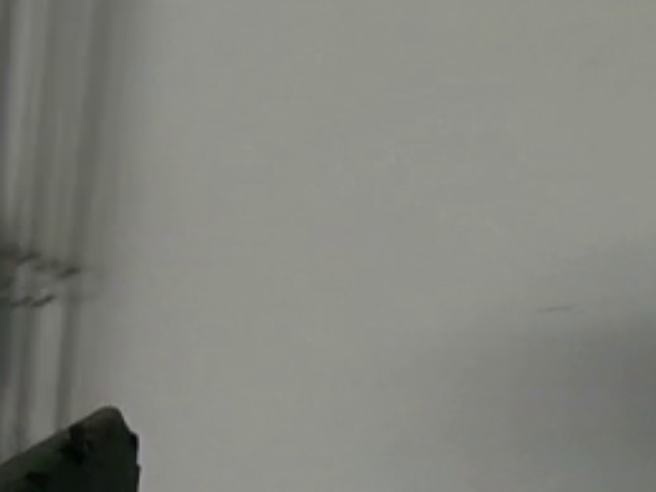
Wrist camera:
In camera coordinates, pixel (611, 389) has a depth of 32.3 cm.
In camera coordinates, pixel (31, 287) has a depth of 48.7 cm.
Out of pixel (252, 115) and pixel (26, 105), closest to the camera is pixel (252, 115).
In this image, the depth of pixel (198, 254) is roughly 42.4 cm.
The estimated distance from pixel (300, 135) to pixel (198, 254) is 7.1 cm.
Pixel (300, 135) appears at a camera distance of 39.0 cm.
Measured from the camera, pixel (183, 249) is 42.9 cm away.
The segment joining pixel (183, 249) and pixel (611, 389) has a length of 19.2 cm.
